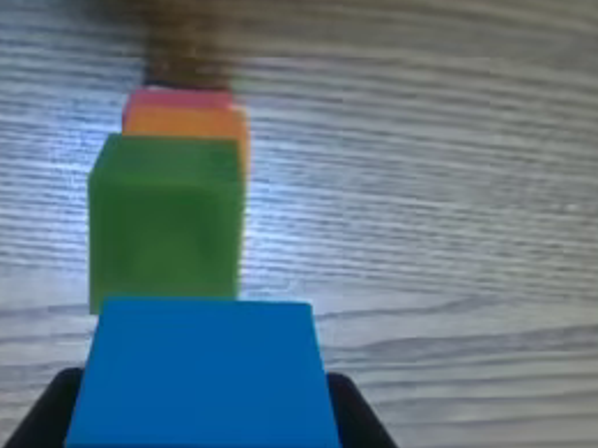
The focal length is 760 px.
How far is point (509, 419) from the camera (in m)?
0.261
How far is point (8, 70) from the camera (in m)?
0.222
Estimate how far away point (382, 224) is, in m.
0.237
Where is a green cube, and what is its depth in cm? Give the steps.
Position in the image: (166, 184)
Opposite edges: (90, 222), (242, 222)
Span in the image = 242 − 90 = 152 px
True span ≈ 2.6 cm
Distance from the camera = focal length × true span ÷ span in the image = 760 × 2.6 ÷ 152 = 13.0 cm
